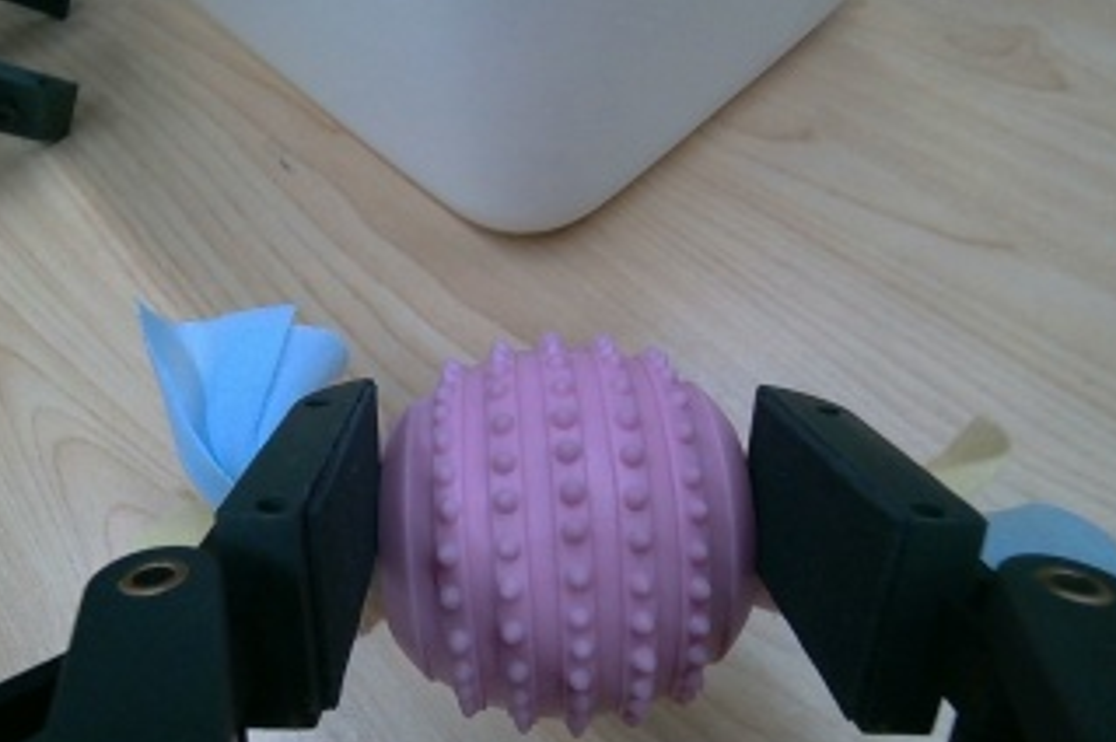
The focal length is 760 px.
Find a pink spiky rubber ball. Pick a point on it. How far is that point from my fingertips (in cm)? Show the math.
Where the fingertips would meet: at (562, 460), depth ≈ 11.2 cm
Pink spiky rubber ball: at (568, 537), depth ≈ 8.9 cm
Ahead = object depth - fingertip depth = 8.9 - 11.2 = -2.3 cm
Right of the fingertips ≈ -0.1 cm
Down from the fingertips ≈ 0.8 cm
Total distance = sqrt(ahead^2 + right^2 + down^2) = sqrt((-2.3)^2 + (-0.1)^2 + 0.8^2) = 2.4 cm
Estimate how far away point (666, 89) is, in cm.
19.6
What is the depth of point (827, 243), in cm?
21.7
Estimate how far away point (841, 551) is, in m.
0.080
